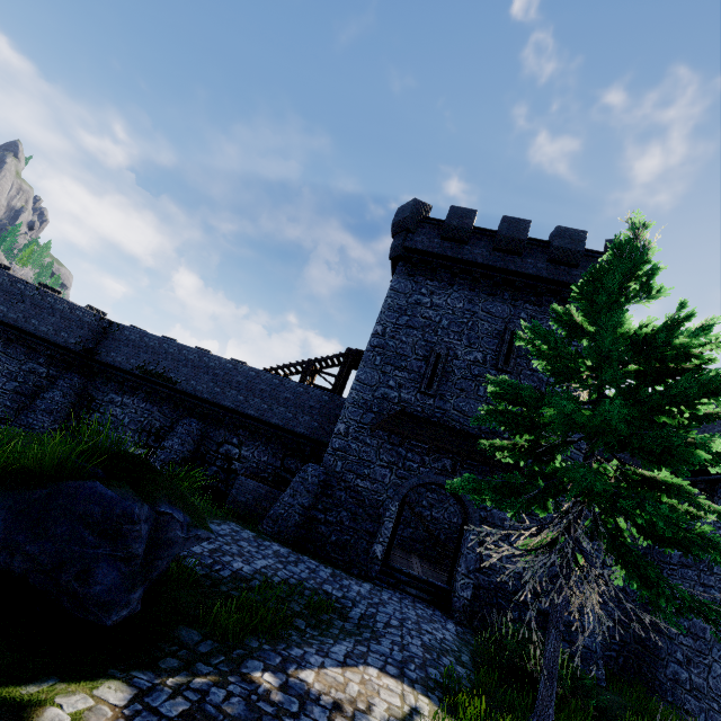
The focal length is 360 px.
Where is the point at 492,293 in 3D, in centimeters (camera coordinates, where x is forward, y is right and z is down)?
(1691, 621, -314)

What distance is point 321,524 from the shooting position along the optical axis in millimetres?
13961

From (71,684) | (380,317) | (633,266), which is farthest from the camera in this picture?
(380,317)

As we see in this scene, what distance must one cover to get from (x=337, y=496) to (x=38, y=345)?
20.0 metres

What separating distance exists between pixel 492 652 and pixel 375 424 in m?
7.88

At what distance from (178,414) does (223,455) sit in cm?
381

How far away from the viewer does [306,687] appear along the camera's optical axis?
4.90m

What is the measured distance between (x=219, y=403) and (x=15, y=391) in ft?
38.4

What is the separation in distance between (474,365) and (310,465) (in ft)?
27.4

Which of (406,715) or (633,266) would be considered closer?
(406,715)

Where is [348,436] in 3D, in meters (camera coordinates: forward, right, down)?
(15.38, -0.50, 3.24)

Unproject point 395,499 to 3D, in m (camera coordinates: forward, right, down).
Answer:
(14.21, 1.40, 5.48)

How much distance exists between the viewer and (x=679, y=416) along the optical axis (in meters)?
6.69

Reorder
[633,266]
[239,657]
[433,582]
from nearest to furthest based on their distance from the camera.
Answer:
[239,657], [633,266], [433,582]

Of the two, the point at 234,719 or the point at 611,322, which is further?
the point at 611,322

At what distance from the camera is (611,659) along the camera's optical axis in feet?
46.2

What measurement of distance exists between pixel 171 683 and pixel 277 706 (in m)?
1.26

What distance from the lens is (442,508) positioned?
2127cm

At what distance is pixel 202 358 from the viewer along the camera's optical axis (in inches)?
827

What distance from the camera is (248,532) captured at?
11953 millimetres

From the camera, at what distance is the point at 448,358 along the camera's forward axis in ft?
53.1

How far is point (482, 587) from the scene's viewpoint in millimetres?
12891

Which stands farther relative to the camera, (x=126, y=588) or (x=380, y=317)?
(x=380, y=317)
